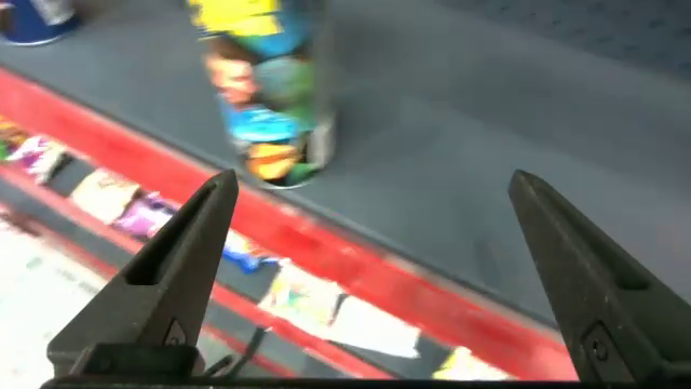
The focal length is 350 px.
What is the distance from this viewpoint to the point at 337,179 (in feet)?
0.804

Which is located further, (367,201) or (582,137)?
(582,137)

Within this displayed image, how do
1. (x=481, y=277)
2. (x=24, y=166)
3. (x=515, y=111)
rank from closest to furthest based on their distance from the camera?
(x=481, y=277) < (x=515, y=111) < (x=24, y=166)

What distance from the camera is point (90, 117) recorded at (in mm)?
254

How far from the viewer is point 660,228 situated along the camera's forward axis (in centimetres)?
25.1

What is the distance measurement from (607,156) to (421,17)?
215 millimetres

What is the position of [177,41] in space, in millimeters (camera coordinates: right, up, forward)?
(-148, 133, 312)

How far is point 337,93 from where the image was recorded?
0.977 ft

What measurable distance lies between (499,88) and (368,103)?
0.123m

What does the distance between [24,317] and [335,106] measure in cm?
124.7

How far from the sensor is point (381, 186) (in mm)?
246

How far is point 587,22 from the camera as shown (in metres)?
0.339

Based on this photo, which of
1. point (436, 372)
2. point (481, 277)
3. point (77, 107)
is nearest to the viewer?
point (481, 277)

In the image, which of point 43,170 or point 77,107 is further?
point 43,170

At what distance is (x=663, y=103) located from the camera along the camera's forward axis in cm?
33.4

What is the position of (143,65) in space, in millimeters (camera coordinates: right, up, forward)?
(-164, 103, 287)

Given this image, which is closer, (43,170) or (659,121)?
(659,121)

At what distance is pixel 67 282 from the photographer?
106.7cm

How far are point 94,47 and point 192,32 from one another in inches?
3.09

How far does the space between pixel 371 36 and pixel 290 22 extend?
216mm

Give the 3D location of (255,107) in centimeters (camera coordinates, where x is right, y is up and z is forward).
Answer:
(-4.7, 4.4, 18.3)

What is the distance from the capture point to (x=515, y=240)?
0.233 meters

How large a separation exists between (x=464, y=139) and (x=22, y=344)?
1.301m
